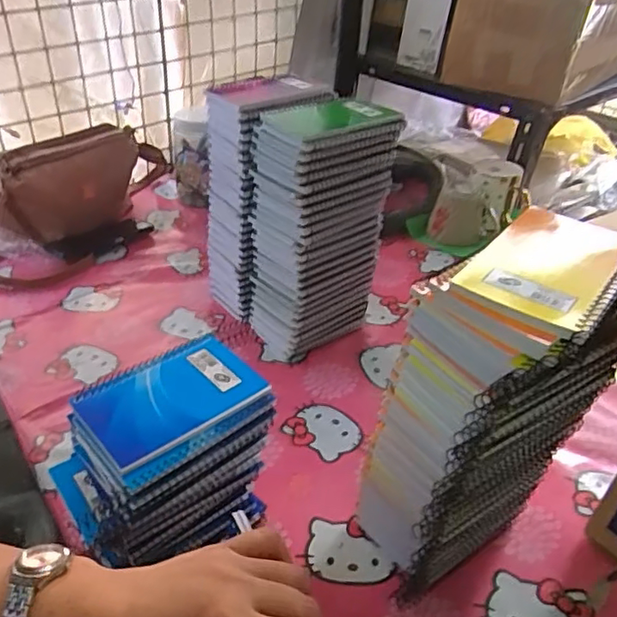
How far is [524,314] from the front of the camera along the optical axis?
36.4cm

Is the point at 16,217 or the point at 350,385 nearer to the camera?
the point at 350,385

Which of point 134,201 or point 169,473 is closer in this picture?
point 169,473

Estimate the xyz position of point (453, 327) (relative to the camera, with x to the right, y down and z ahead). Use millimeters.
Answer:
(91, 13, 389)

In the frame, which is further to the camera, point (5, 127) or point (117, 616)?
point (5, 127)

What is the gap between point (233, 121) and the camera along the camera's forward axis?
66.2cm

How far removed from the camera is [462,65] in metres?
1.139

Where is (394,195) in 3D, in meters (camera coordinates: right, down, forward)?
(0.159, -0.214, 1.174)

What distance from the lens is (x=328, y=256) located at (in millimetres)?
683

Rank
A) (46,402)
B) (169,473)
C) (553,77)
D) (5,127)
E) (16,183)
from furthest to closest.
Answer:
(553,77)
(5,127)
(16,183)
(46,402)
(169,473)

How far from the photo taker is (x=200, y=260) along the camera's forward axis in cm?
91.9

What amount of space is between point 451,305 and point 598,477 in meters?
0.357

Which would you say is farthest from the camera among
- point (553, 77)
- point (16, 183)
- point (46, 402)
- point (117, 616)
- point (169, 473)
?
point (553, 77)

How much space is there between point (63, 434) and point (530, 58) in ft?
3.107

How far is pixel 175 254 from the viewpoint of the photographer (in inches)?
36.81

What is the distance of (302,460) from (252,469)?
0.131 metres

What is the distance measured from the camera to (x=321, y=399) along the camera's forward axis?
687 millimetres

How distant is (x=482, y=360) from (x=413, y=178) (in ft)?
2.849

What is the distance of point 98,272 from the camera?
87.2cm

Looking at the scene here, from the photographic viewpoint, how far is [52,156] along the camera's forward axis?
0.862 meters

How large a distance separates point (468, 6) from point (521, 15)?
9.3cm

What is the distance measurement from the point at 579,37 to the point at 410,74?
12.36 inches

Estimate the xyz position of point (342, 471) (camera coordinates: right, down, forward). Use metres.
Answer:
(0.032, 0.169, 0.600)
